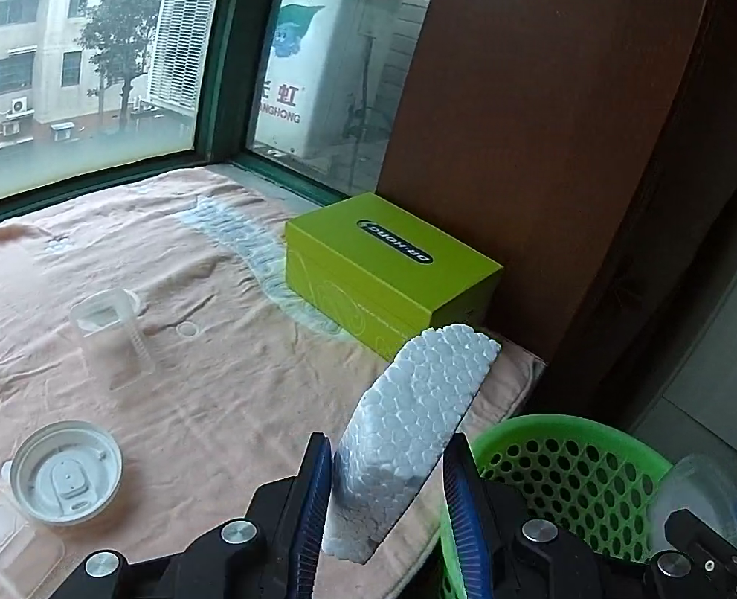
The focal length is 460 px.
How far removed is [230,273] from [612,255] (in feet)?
1.483

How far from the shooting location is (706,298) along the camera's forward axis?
0.607 m

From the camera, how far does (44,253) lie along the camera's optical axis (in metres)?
0.503

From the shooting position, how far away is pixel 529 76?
433mm

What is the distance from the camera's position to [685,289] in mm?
702

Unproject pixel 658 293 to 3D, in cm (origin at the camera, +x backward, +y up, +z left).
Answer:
(-70.1, 1.9, -51.6)

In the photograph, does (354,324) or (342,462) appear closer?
(342,462)

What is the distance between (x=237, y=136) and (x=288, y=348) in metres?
0.619

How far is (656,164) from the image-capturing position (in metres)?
0.395

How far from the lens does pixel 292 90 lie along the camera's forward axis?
1057 millimetres

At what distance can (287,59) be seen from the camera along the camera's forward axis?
1.028 meters

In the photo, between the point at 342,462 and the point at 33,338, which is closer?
the point at 342,462

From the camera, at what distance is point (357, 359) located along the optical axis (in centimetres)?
46.8

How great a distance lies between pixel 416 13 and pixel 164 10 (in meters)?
0.738

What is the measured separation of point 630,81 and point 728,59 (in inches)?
14.92

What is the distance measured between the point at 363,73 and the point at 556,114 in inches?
31.48

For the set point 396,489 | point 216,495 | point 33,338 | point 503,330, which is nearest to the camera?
point 396,489

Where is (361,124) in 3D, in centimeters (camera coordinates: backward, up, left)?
(-117.0, 47.0, 2.2)

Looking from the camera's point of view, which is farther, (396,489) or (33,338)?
(33,338)

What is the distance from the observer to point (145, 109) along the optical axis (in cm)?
74.2

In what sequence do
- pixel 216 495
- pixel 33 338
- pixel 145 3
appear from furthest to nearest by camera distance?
pixel 145 3, pixel 33 338, pixel 216 495

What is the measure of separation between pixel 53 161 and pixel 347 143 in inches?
29.60

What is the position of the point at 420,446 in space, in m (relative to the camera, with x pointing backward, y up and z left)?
(-0.099, -0.033, -0.012)
